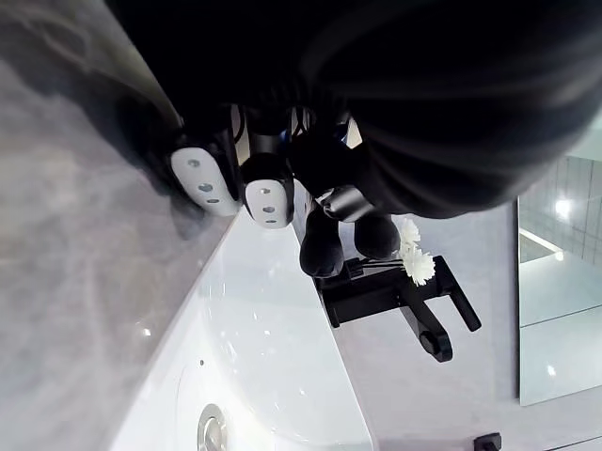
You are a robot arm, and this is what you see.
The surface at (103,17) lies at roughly sixty-three millimetres from the camera.
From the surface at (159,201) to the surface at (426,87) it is eighty-one millimetres.
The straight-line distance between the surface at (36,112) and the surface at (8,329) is thirty-seven millimetres.
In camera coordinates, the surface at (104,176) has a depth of sixty-eight millimetres.
